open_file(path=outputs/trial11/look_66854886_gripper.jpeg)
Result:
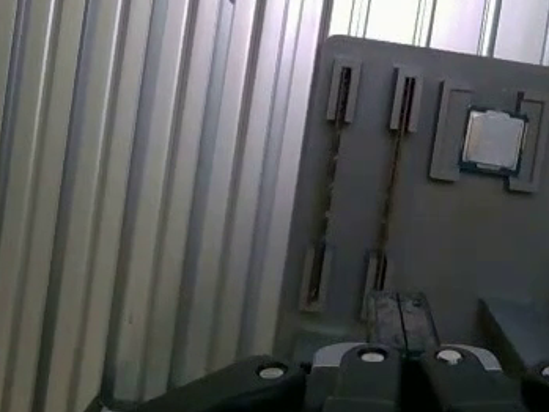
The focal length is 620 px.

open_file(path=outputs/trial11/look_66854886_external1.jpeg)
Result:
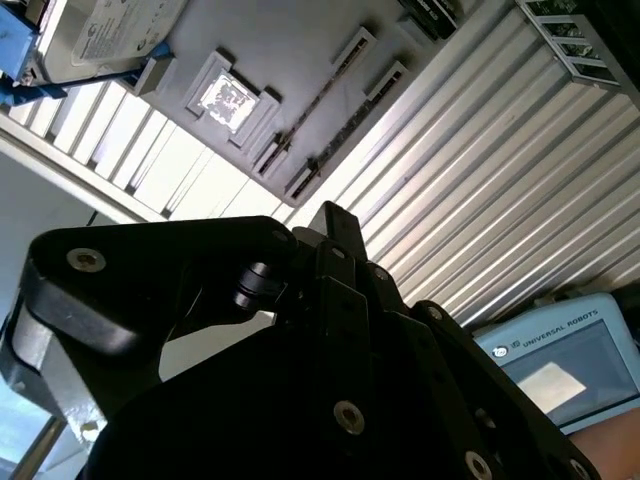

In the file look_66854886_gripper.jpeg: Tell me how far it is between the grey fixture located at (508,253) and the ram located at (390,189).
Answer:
0.083 meters
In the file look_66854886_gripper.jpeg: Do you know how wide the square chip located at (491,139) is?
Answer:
0.034 meters
